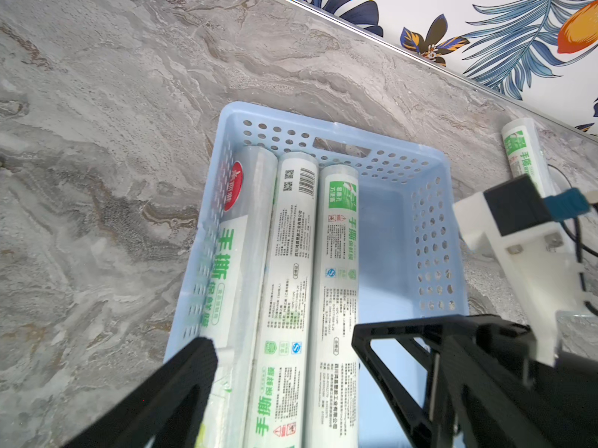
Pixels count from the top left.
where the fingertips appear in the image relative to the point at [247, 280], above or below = below
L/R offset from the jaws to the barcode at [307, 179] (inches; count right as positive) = -1.0
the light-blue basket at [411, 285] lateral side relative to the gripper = right
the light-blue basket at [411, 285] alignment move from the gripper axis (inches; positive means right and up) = (4.1, -5.3)
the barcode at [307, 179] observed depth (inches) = 10.6
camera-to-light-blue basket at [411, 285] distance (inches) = 12.5
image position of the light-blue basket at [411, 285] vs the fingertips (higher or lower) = higher
